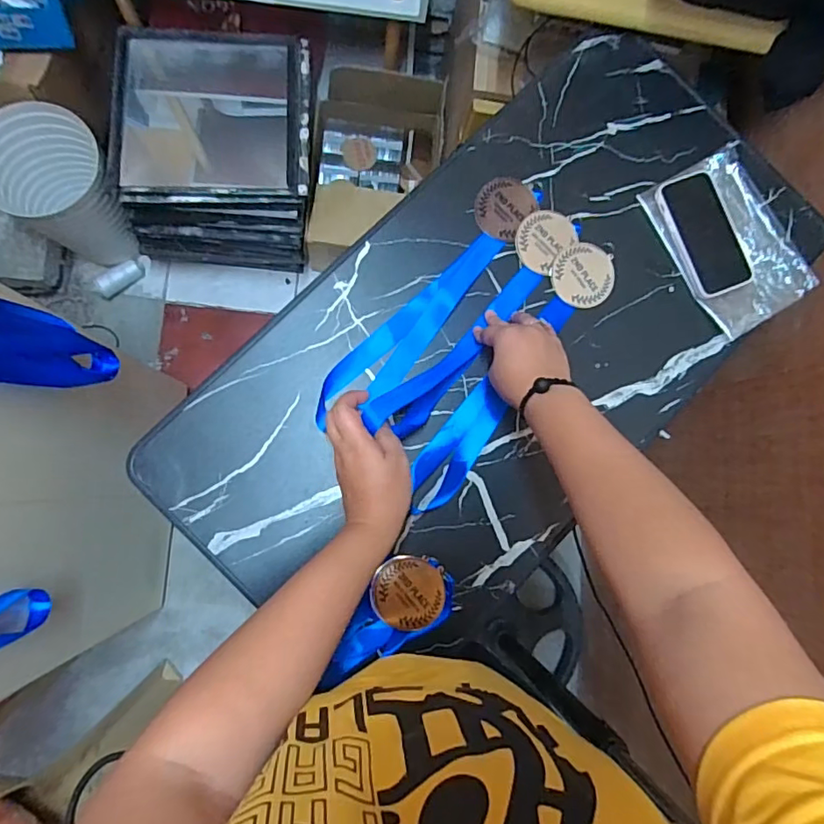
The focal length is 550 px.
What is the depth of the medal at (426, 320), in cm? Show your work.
Edge pixels: (524, 184), (322, 431)
Real size across the line of sight ≈ 36.4 cm
Size in the image = sqrt((524 - 322)^2 + (431 - 184)^2) = 319 px
Depth = focal length * real size / size in the image = 550 * 36.4 / 319 = 62.8 cm
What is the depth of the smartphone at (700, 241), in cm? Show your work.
Edge pixels: (682, 178), (731, 289)
Real size across the line of sight ≈ 14.7 cm
Size in the image = sqrt((731 - 682)^2 + (289 - 178)^2) = 121 px
Depth = focal length * real size / size in the image = 550 * 14.7 / 121 = 66.8 cm
